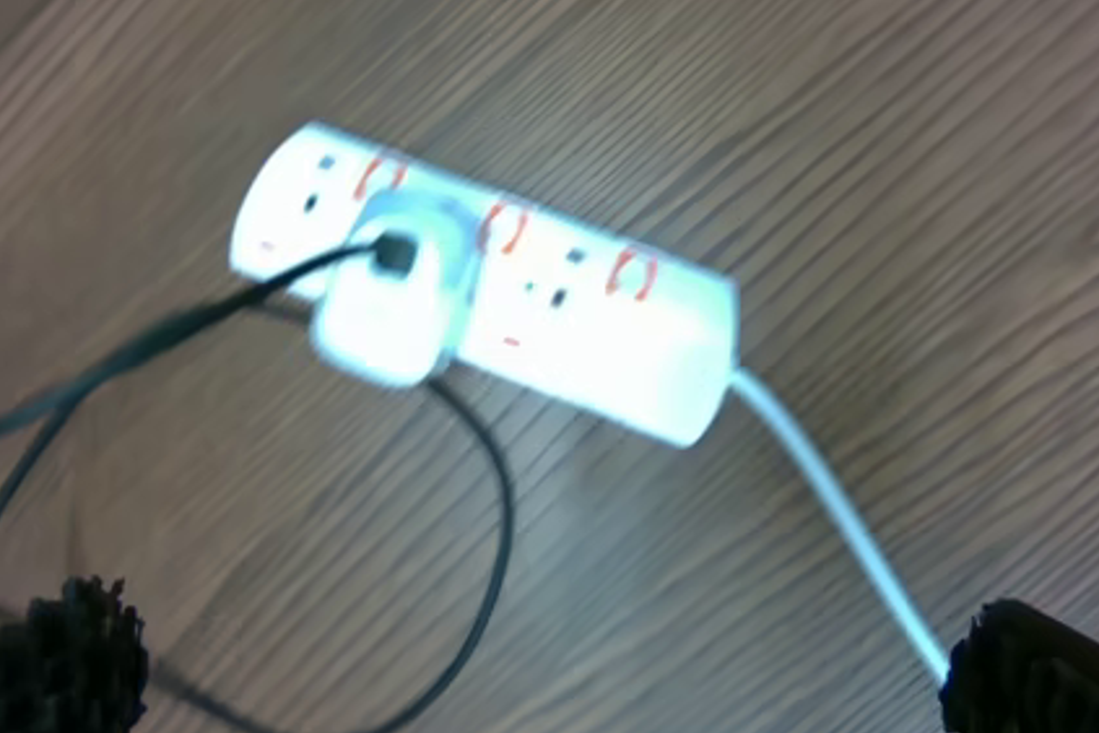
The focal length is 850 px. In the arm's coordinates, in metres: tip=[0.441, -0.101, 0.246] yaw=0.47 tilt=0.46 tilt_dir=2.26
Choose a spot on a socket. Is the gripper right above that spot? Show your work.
Socket: pixel (606, 321)
Spot straight below the gripper: (634, 429)
Gap right in the picture ≈ -0.010 m
Gap up in the picture ≈ 0.043 m
Picture right, in the arm's axes = (cos(yaw), sin(yaw)) = (cos(0.47), sin(0.47)) = (0.892, 0.453)
Picture up, in the arm's axes = (-sin(yaw), cos(yaw)) = (-0.453, 0.892)
Move = gap right · picture right + gap up · picture up = -0.010 · (0.892, 0.453) + 0.043 · (-0.453, 0.892) = (-0.028, 0.034) m
Target = tip + move = (0.441, -0.101) + (-0.028, 0.034) = (0.413, -0.067) m
Length of the move = √((-0.028)² + 0.034²) = 0.044 m
Lined up (within 0.02 m)? 0.044 ≥ 0.02, so no
